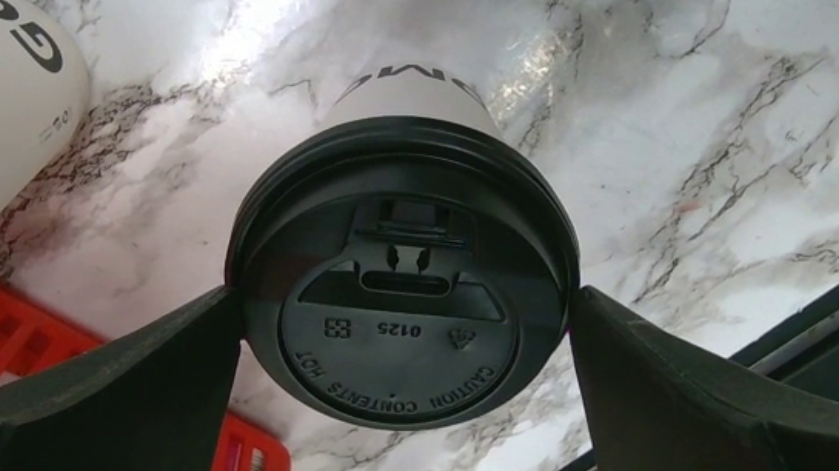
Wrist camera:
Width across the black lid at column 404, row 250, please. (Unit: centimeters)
8.2 cm
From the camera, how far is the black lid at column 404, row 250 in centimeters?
13.2 cm
